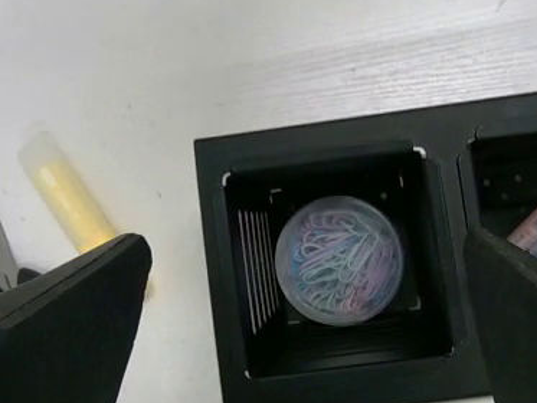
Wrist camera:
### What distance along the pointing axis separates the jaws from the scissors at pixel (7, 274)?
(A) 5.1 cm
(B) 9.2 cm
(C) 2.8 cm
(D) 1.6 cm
B

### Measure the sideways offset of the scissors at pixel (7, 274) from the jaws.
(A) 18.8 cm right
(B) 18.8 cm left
B

